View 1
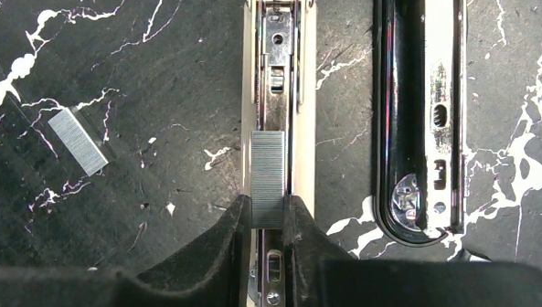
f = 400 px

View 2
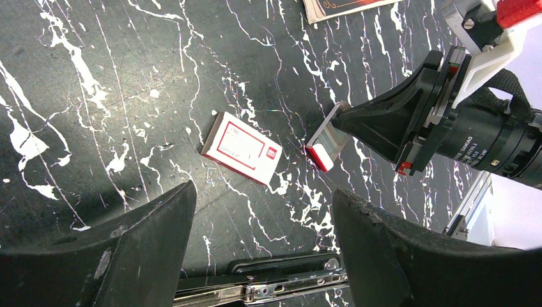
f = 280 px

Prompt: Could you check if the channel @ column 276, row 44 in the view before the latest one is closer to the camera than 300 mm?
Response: Yes.

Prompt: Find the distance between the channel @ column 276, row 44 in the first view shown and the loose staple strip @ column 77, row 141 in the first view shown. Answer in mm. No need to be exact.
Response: 105 mm.

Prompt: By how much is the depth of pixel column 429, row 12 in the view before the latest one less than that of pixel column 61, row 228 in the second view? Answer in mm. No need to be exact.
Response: 24 mm.

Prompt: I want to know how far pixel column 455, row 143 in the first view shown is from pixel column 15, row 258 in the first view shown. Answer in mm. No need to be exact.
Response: 221 mm.

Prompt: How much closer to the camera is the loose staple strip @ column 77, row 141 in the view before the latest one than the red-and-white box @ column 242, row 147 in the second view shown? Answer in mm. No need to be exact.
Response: 47 mm.

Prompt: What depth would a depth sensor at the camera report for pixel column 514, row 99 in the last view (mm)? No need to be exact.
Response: 205 mm.

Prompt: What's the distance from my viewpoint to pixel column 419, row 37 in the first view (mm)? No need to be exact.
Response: 151 mm.

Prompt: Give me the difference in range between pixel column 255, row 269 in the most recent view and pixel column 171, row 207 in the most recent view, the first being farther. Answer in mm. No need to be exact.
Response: 140 mm.

